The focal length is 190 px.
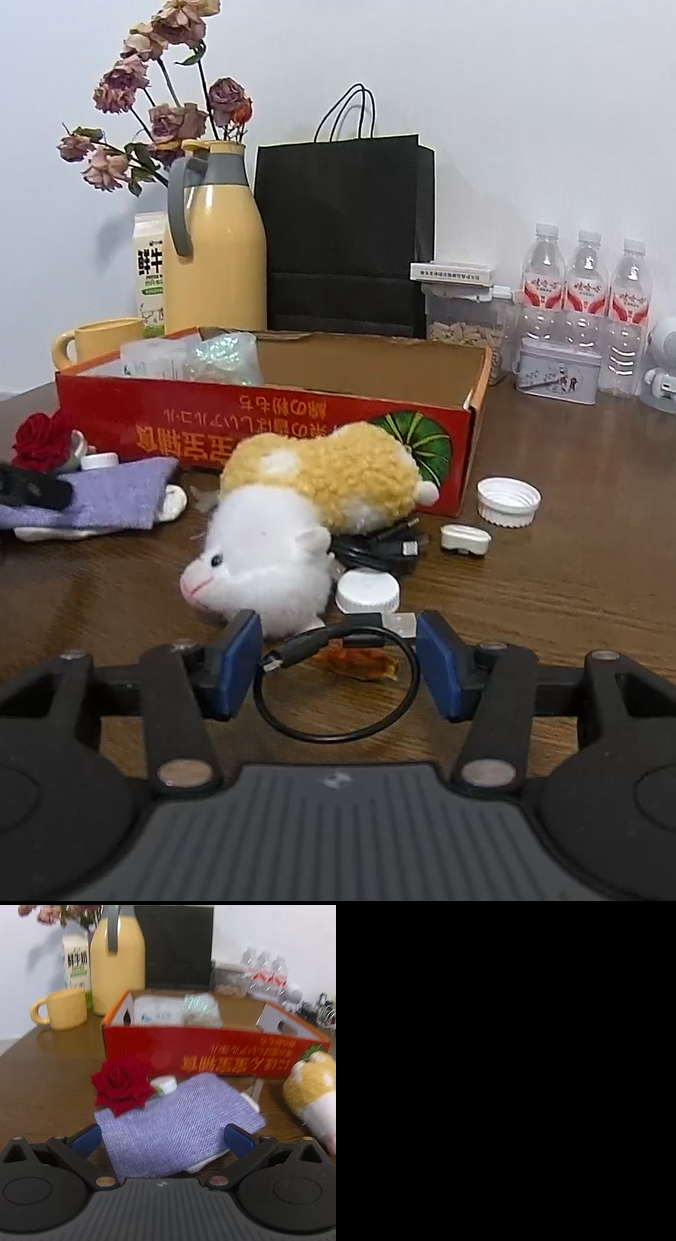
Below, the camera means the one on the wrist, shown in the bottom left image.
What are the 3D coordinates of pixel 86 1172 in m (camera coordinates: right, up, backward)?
(-0.031, -0.038, -0.062)

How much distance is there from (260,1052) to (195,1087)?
0.096 meters

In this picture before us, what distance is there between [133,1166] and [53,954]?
0.784 m

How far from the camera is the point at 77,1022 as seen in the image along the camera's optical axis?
385 mm

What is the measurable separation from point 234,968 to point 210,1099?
0.446 meters

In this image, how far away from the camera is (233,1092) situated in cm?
19.4

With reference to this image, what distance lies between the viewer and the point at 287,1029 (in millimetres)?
325

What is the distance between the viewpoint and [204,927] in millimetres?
429

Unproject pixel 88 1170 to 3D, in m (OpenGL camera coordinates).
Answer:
(-0.031, -0.038, -0.065)

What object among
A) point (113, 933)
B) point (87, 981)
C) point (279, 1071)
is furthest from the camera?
point (87, 981)

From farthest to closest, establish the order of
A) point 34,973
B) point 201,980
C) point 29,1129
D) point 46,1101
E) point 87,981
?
point 34,973, point 201,980, point 87,981, point 46,1101, point 29,1129

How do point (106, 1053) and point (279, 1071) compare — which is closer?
point (106, 1053)

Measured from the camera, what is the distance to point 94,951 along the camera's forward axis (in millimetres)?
361

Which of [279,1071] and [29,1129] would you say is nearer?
[29,1129]

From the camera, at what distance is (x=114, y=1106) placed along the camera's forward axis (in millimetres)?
163

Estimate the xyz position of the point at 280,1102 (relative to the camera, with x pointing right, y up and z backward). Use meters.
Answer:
(0.138, -0.035, -0.207)

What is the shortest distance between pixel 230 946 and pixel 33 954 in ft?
2.493

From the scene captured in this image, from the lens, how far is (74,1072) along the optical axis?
241 millimetres

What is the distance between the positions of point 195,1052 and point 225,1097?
2.39 inches

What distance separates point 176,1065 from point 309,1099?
0.154m

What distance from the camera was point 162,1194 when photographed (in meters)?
0.051

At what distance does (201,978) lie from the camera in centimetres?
51.8

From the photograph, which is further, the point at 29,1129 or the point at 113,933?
the point at 113,933
